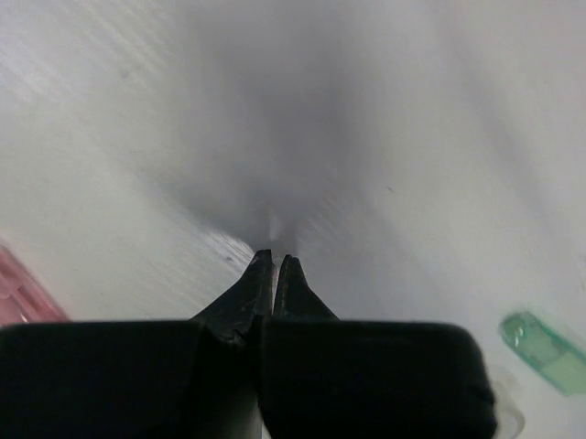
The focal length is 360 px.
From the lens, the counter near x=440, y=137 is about 14 centimeters away.
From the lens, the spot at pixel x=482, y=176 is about 15 centimeters away.
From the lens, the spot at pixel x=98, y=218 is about 14 centimeters away.
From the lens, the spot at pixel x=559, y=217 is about 16 centimeters away.
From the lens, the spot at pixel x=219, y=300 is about 9 centimeters away.
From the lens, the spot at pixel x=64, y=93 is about 11 centimeters away.
